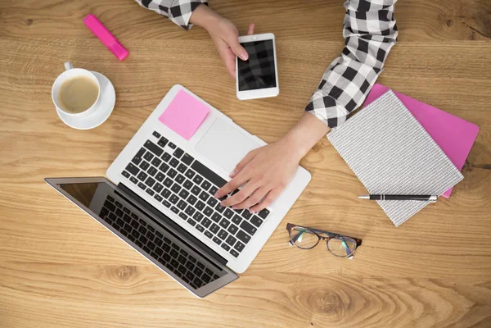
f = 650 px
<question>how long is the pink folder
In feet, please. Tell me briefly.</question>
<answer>About 0.7 feet, I think.</answer>
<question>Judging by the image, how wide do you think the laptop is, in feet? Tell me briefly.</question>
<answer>I'd estimate 1.0 feet.</answer>
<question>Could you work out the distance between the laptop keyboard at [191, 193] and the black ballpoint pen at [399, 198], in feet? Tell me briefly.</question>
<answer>About 1.3 feet apart.</answer>
